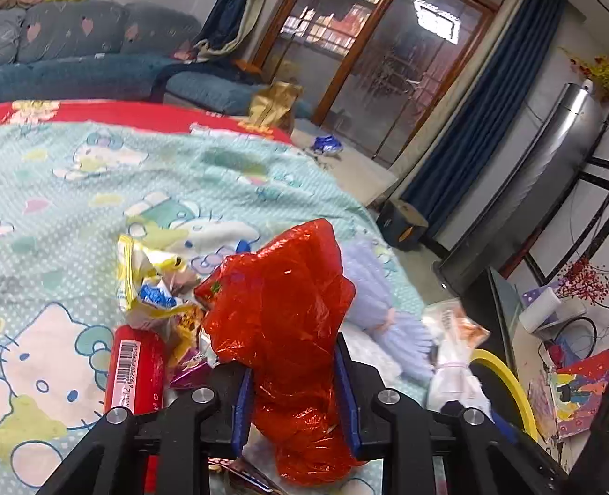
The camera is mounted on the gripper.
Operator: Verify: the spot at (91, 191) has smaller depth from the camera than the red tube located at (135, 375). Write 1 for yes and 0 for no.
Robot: 0
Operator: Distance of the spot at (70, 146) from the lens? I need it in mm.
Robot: 255 millimetres
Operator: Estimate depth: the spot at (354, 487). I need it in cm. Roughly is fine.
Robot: 14 centimetres
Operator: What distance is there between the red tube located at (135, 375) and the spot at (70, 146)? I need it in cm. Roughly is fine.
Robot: 32 centimetres
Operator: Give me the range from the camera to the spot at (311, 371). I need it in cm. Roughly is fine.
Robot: 10 centimetres
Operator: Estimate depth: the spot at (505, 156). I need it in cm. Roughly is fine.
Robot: 168 centimetres
